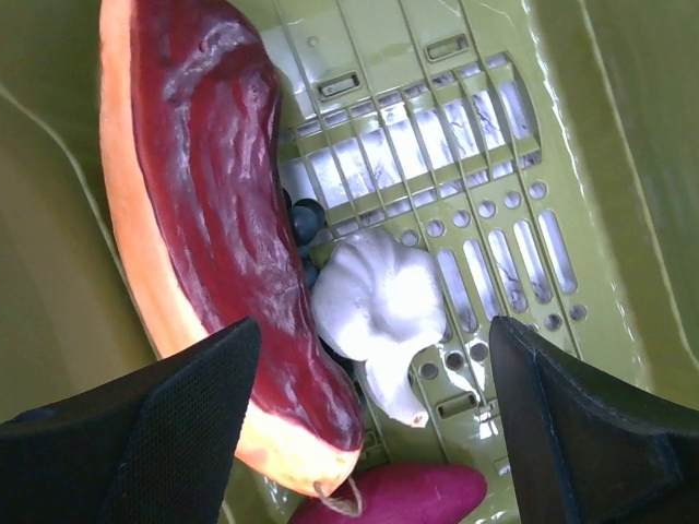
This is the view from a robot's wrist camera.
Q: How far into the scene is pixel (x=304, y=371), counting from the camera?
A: Maybe 21.1cm.
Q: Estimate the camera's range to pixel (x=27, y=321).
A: Close to 18.8cm.
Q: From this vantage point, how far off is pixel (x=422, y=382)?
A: Roughly 27.7cm from the viewpoint.
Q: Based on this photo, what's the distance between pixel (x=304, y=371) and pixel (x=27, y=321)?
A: Roughly 10.6cm in a straight line.
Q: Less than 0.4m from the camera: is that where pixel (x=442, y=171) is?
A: yep
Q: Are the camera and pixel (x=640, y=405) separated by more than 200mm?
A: nope
